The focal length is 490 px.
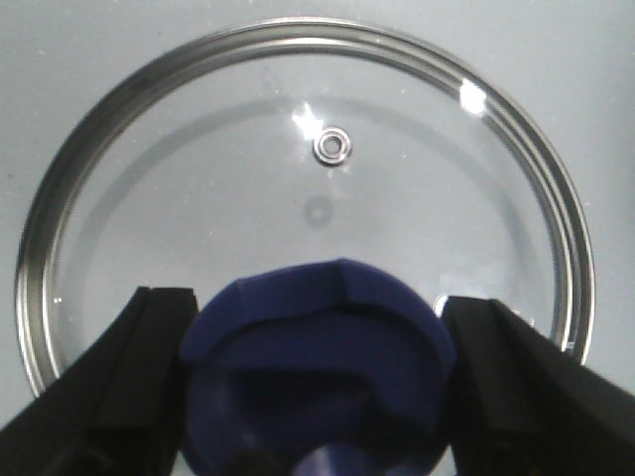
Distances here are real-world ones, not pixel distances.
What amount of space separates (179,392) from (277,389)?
1.9 centimetres

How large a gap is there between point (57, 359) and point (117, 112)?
0.228ft

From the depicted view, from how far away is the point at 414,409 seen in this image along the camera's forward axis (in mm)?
90

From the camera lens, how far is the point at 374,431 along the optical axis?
90 millimetres

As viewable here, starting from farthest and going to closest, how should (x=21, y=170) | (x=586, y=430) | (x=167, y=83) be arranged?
(x=21, y=170) > (x=167, y=83) > (x=586, y=430)

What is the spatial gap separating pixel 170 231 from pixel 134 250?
0.014m

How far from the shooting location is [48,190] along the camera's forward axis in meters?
0.131

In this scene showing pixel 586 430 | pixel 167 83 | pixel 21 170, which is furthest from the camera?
pixel 21 170

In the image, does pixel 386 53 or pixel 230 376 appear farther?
pixel 386 53

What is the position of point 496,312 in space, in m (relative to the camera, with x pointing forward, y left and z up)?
(0.103, -0.038, -0.020)

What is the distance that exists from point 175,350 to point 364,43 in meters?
0.094

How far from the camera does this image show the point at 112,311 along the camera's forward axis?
0.548ft

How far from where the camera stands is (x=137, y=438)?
0.251 feet

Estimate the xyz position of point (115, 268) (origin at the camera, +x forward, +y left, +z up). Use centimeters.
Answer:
(16.7, 6.9, -1.8)

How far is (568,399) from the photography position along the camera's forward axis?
0.077 m

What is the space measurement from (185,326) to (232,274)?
0.228 ft

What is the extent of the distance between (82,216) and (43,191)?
3.4 centimetres

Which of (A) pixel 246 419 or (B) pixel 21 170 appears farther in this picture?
(B) pixel 21 170

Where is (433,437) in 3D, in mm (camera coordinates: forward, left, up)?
(91, -21, -41)

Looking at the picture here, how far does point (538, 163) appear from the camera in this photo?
150 millimetres

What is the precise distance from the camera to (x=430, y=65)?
138 mm

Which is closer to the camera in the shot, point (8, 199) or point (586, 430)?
point (586, 430)

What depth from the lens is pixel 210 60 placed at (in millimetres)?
135
